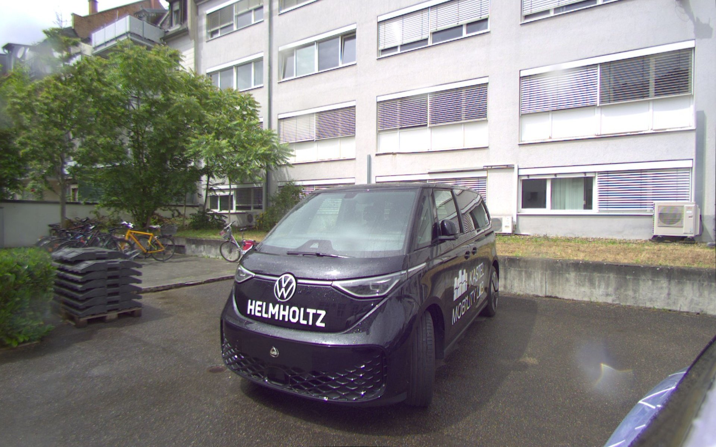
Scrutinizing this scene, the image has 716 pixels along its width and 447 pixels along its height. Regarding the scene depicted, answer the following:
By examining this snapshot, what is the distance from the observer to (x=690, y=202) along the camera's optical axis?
31.1 ft

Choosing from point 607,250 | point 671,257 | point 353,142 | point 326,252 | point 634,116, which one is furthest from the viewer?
point 353,142

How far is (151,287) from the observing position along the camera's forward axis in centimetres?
722

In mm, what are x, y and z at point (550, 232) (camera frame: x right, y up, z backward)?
(6133, -410, -11517)

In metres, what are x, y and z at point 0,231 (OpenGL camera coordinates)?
(-12.66, -0.42, -13.31)

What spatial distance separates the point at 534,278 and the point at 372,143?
9200 mm

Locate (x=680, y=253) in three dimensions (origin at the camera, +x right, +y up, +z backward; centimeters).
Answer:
(621, -62, -702)

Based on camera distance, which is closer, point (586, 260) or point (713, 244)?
point (586, 260)

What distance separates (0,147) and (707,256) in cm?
2105

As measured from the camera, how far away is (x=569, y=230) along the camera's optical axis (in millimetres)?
11258

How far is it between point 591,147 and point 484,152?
306 centimetres

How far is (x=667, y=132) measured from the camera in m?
10.0

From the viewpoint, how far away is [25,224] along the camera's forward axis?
1437cm

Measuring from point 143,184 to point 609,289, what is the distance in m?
14.3

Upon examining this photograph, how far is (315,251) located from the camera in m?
3.22

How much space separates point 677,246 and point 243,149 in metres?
12.6

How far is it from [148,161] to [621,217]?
1577 centimetres

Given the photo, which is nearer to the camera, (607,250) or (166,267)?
(607,250)

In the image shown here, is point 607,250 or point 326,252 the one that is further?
point 607,250

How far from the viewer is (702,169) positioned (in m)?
9.66

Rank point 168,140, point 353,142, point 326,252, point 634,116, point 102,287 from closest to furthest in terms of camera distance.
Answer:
point 326,252 → point 102,287 → point 634,116 → point 168,140 → point 353,142

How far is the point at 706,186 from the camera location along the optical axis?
31.5 feet

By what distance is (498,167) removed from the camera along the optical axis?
1231 centimetres
